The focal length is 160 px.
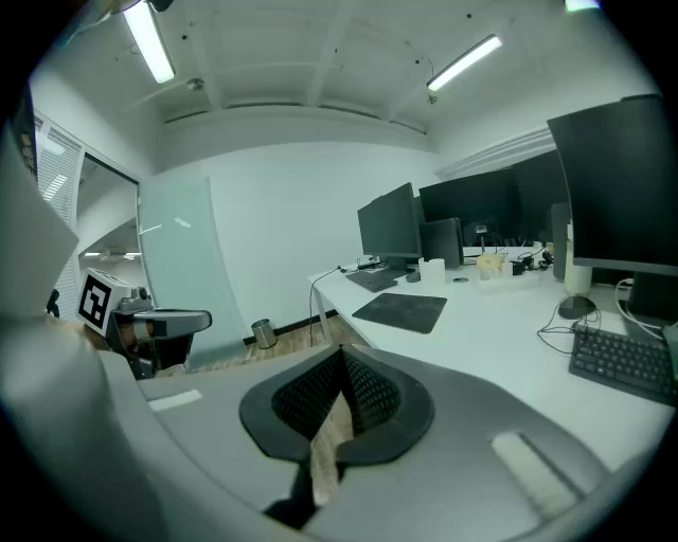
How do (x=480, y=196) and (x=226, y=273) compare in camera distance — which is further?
(x=226, y=273)

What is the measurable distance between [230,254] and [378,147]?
291.6 cm

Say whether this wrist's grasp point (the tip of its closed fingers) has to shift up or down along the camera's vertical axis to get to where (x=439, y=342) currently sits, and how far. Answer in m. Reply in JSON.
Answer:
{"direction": "down", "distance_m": 0.105}

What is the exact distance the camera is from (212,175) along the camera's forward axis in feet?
5.088

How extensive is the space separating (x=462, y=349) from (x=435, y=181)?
148.91 inches

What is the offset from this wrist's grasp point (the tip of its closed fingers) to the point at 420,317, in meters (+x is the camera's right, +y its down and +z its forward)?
(0.224, 0.081, 0.291)

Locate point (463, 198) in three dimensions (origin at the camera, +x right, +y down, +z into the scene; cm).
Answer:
(66.5, -37.5, 69.6)

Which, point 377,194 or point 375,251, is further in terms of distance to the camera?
point 377,194

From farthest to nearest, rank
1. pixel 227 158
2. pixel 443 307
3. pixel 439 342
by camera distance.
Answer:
1. pixel 227 158
2. pixel 443 307
3. pixel 439 342

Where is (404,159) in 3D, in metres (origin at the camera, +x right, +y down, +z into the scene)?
(1.231, -2.091, 2.604)

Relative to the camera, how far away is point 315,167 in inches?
80.02

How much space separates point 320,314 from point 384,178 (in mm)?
2365

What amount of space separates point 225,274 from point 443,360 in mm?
2083

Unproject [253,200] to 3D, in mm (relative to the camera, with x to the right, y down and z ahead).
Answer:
(-1077, -842, 1768)

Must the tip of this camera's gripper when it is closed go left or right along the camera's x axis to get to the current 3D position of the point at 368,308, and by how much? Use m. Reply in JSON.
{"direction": "right", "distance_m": 0.103}

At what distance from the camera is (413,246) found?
65.0 centimetres

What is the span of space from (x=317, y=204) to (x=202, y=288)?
1.754 metres

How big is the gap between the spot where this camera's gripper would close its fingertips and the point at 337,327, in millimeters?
1873

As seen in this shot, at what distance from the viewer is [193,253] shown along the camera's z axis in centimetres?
144.1

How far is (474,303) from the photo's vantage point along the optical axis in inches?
14.97

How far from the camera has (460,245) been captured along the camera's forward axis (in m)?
0.635

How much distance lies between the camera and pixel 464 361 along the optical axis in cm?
21.7

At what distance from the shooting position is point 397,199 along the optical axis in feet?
2.220

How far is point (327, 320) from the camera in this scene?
2092 millimetres

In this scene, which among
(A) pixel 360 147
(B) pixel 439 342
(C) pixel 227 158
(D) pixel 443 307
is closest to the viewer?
(B) pixel 439 342

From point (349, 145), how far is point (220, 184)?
1.994 metres
